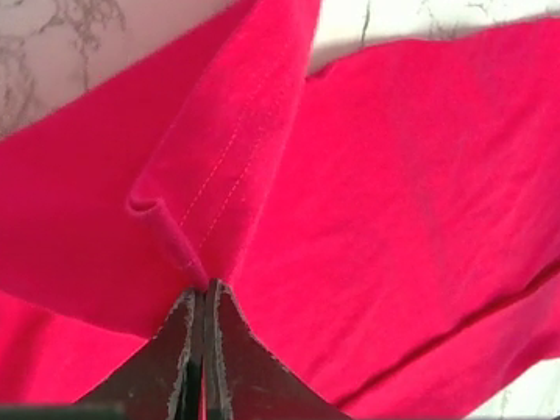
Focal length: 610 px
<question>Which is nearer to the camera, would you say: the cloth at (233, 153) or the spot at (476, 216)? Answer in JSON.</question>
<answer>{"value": "cloth at (233, 153)"}</answer>
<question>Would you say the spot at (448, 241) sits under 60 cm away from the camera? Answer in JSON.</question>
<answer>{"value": true}</answer>
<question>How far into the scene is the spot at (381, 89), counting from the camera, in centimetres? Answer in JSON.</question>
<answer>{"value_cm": 32.7}</answer>
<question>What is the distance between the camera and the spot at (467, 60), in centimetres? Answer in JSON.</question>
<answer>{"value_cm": 36.4}</answer>
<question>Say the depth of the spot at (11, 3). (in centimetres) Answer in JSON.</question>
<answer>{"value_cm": 19.5}</answer>
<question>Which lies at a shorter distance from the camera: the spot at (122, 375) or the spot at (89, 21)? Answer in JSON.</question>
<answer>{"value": "spot at (122, 375)"}</answer>
